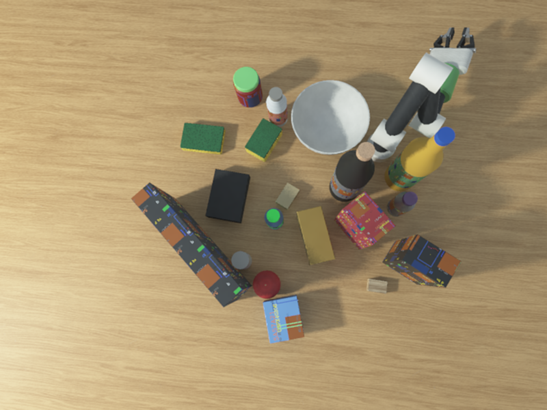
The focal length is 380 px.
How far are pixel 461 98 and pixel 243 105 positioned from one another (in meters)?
0.564

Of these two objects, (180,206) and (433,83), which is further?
(180,206)

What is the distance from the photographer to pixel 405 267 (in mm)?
811

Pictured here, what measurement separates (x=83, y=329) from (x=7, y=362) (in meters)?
0.199

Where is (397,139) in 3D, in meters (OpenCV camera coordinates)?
(0.276, -0.145, 0.856)

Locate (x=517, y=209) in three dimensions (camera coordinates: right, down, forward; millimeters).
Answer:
(597, 11, 938)

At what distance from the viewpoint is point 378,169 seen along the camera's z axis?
973 mm

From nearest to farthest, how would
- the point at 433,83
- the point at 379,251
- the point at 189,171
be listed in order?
the point at 433,83 < the point at 379,251 < the point at 189,171

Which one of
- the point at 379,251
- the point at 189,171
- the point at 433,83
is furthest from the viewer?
the point at 189,171

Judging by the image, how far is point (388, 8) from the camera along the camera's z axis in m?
1.048

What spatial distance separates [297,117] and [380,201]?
294 millimetres

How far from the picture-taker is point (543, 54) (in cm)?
100.2

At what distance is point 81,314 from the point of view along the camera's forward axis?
3.119 ft

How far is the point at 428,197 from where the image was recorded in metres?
0.955

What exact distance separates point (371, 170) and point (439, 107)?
262 mm

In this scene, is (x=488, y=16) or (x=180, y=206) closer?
(x=180, y=206)

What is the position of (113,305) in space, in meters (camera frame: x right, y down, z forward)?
(-0.395, 0.249, 0.950)

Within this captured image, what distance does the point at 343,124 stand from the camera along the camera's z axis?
99.3cm

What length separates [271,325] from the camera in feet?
2.823

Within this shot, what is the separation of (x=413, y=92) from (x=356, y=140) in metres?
0.199

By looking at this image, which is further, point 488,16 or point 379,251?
point 488,16

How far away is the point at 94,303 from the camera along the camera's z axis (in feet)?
3.129

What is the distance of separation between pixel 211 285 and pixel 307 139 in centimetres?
44.1
